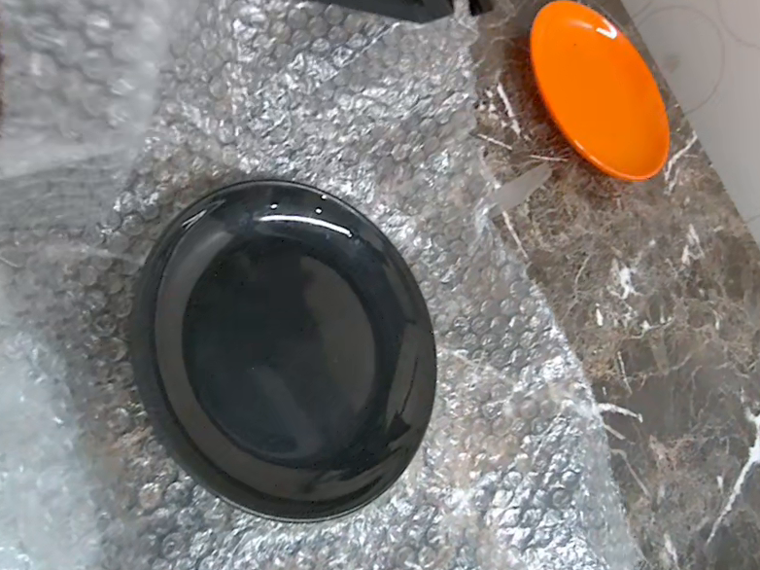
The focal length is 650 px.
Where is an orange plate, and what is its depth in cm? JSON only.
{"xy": [603, 89], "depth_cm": 52.8}
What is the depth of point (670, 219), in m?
0.54
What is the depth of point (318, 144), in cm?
36.8
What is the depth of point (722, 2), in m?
0.63
